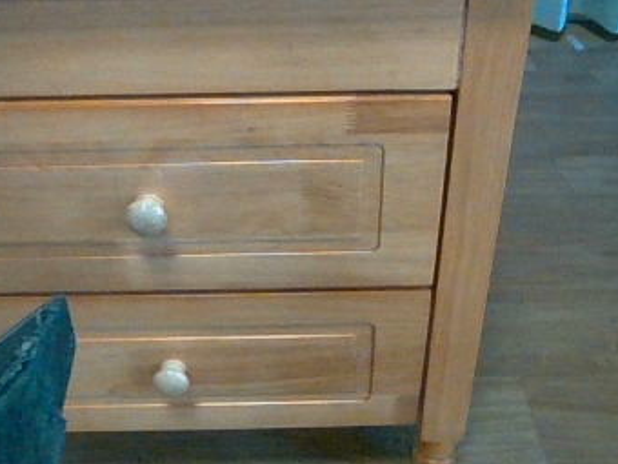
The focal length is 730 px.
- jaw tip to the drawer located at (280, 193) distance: 35.4 centimeters
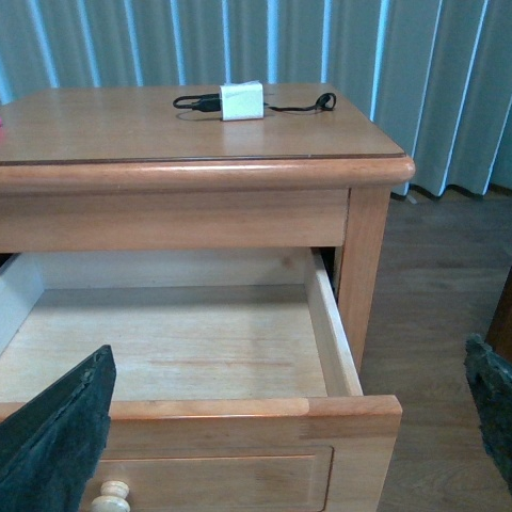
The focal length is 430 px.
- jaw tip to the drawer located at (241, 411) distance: 16.6 centimeters
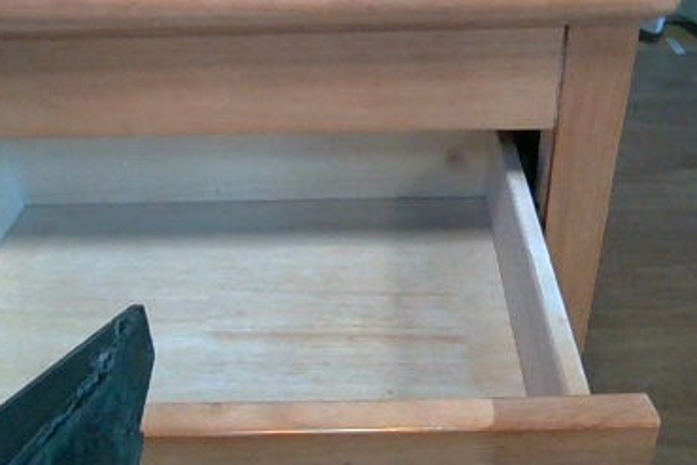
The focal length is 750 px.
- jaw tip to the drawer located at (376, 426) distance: 16.5 centimeters
